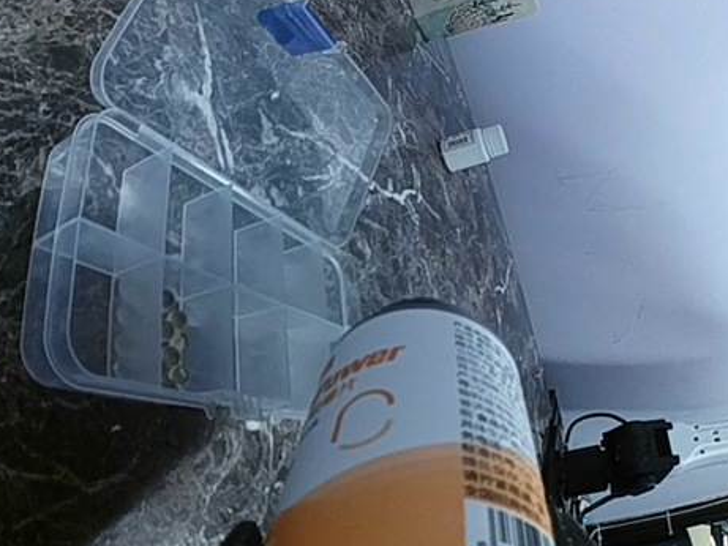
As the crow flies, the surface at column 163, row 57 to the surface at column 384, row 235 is 6.8 inches.
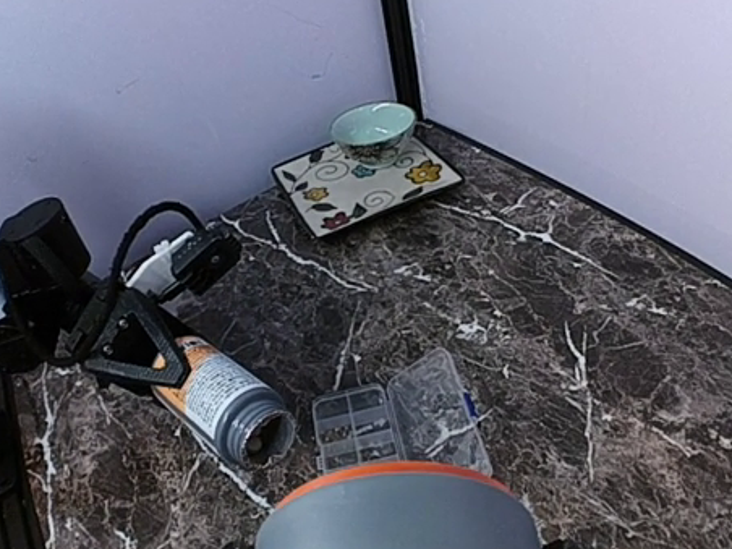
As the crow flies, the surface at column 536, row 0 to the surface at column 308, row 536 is 26.1 inches.
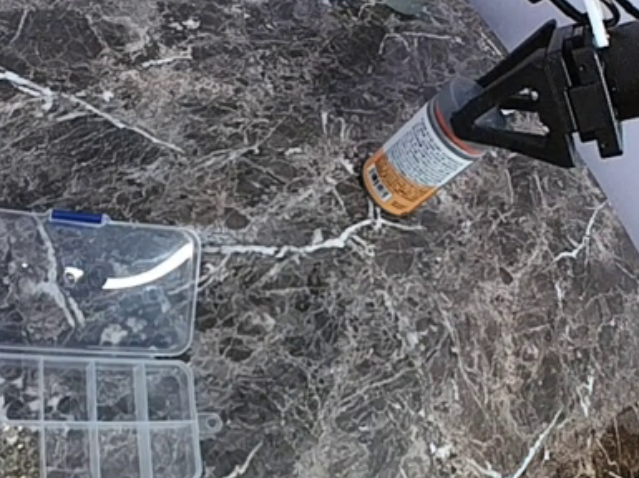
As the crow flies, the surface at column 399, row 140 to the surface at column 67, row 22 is 9.8 inches.
